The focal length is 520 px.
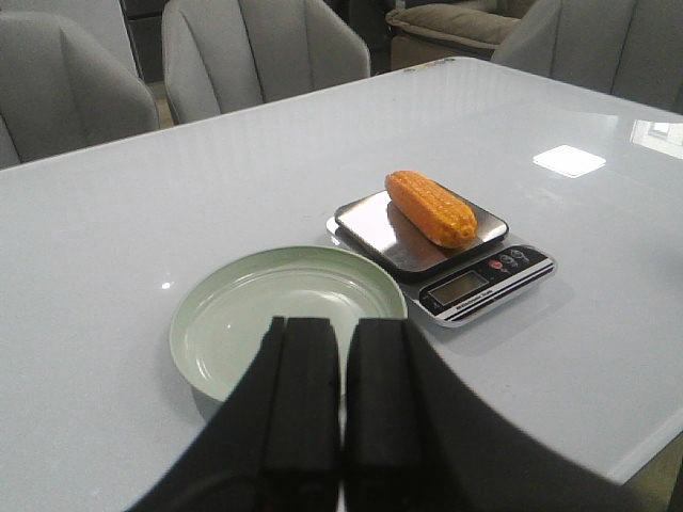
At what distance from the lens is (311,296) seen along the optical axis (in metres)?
0.494

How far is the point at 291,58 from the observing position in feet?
4.110

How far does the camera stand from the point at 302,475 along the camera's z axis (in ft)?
0.236

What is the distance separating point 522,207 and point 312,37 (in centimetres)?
80.4

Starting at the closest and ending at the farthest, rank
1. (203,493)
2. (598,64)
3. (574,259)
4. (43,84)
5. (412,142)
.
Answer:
(203,493) < (574,259) < (412,142) < (43,84) < (598,64)

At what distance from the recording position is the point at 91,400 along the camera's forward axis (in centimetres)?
41.3

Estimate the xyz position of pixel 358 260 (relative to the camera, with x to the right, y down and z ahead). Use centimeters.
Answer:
(1.5, 2.7, 50.1)

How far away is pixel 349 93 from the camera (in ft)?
3.267

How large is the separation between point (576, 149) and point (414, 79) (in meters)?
0.400

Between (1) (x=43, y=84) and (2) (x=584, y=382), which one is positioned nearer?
(2) (x=584, y=382)

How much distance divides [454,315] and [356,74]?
914mm

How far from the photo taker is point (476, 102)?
92.0 centimetres

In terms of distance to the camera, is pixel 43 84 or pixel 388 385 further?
pixel 43 84

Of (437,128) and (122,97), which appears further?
(122,97)

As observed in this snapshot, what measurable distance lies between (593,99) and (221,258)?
70.3 cm

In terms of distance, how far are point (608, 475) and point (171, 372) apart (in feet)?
1.076

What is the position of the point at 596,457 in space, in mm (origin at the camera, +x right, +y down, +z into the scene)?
(170, 151, 354)

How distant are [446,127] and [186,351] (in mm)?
570

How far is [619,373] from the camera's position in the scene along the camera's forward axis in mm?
412

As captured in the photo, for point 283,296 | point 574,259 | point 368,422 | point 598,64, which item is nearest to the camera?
point 368,422

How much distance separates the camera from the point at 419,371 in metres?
0.090

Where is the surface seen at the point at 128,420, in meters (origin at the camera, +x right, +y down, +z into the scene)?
(-0.160, 0.141, 0.395)

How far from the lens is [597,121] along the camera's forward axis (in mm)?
828
